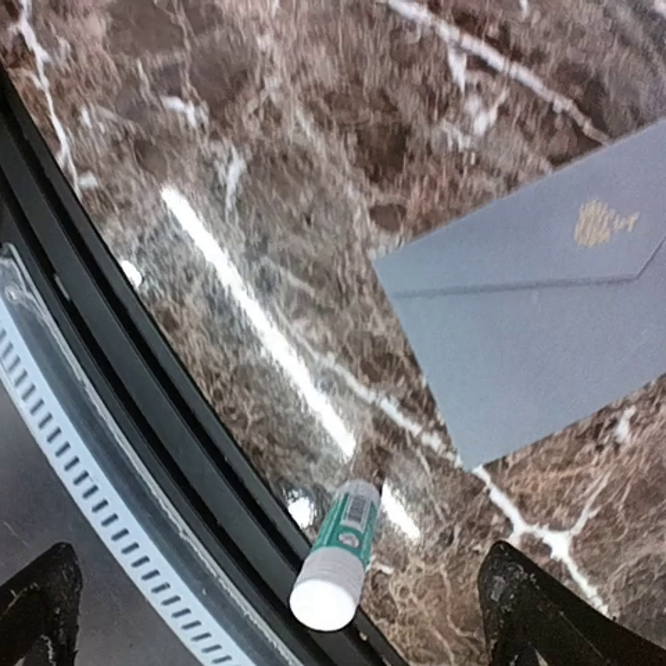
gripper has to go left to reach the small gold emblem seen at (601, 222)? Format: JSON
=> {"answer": false}
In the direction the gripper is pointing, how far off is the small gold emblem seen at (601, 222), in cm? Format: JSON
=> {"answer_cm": 12.0}
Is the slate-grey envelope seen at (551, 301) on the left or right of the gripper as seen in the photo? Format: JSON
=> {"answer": "right"}
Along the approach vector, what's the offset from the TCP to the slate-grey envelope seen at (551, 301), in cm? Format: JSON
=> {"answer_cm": 11.5}
